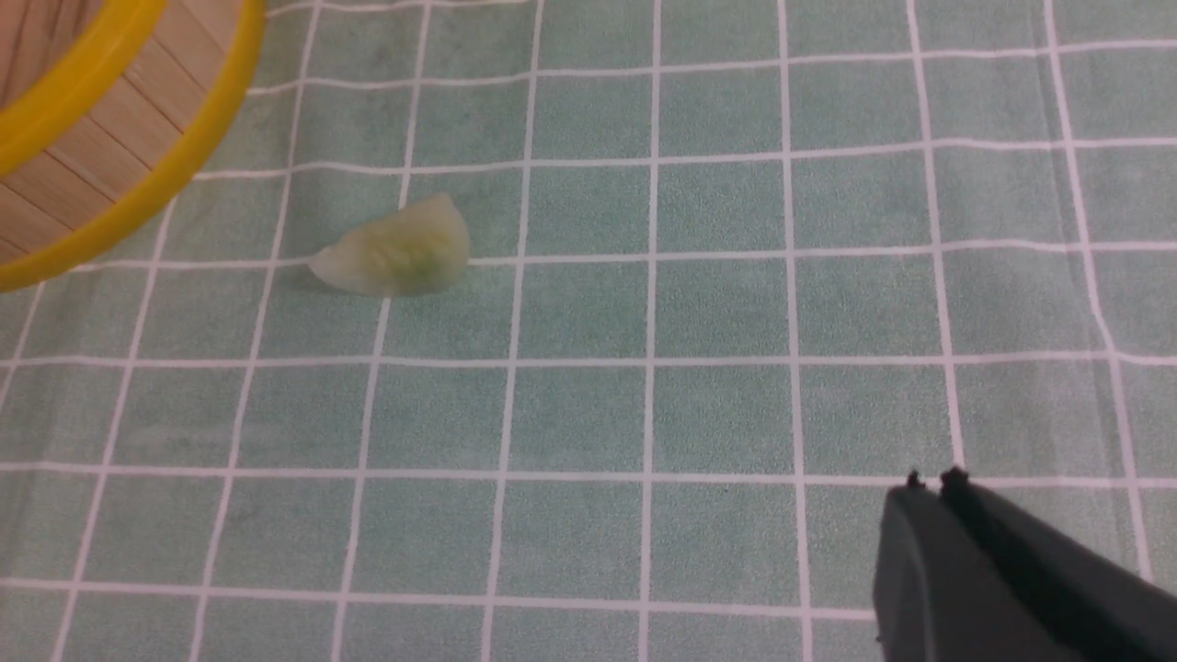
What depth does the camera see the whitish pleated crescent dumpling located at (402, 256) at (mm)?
Looks like 298 millimetres.
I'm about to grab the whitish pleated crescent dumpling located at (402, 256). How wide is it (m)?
0.030 metres or so.
